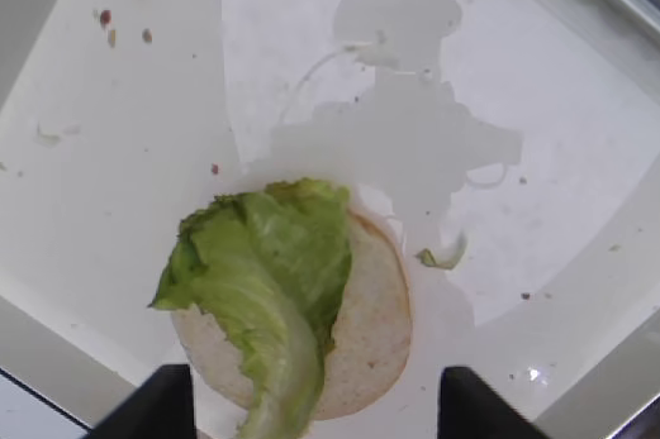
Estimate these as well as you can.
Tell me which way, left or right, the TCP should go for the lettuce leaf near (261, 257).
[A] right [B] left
[B] left
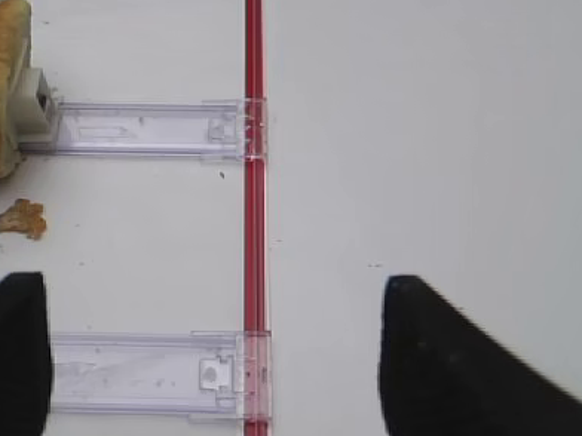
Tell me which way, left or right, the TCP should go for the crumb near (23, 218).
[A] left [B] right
[A] left
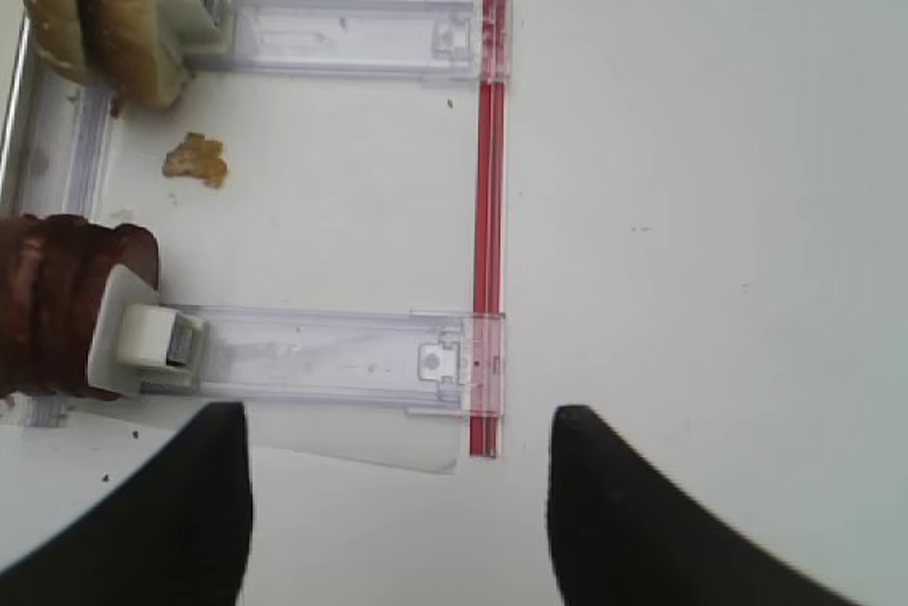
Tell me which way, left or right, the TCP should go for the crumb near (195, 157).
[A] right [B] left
[B] left
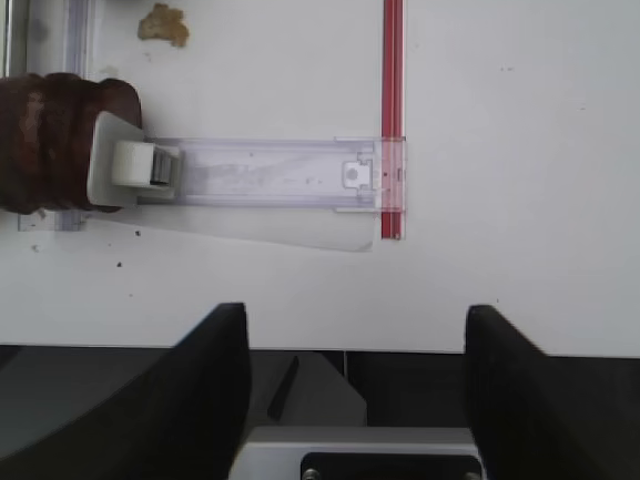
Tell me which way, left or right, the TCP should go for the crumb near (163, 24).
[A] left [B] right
[A] left
